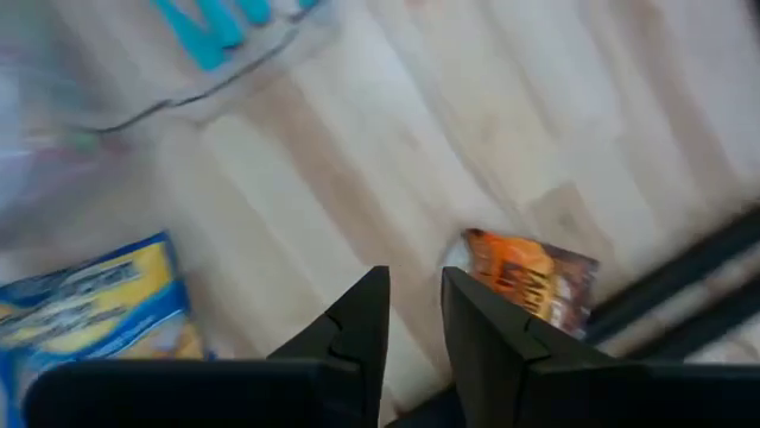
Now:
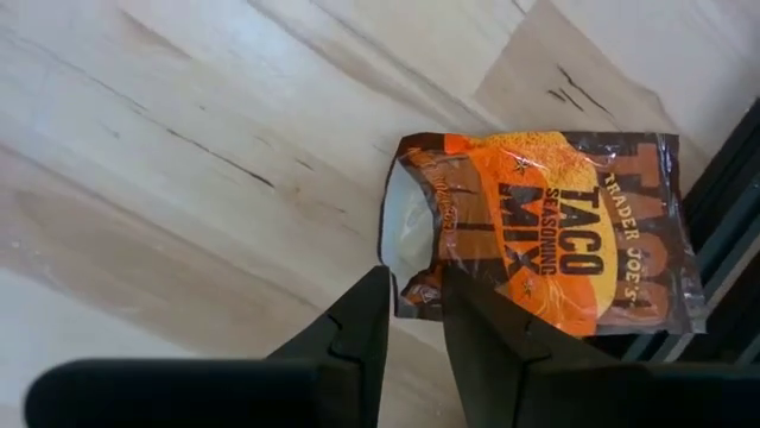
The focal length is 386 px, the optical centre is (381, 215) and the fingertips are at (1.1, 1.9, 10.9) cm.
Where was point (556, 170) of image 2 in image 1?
[531, 260]
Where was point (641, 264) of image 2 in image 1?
[559, 314]
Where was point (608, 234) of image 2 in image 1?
[548, 297]
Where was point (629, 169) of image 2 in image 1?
[568, 270]
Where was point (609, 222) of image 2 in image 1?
[550, 292]
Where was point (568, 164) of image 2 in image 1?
[538, 258]
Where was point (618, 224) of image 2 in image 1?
[554, 294]
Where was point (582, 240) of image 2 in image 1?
[534, 295]
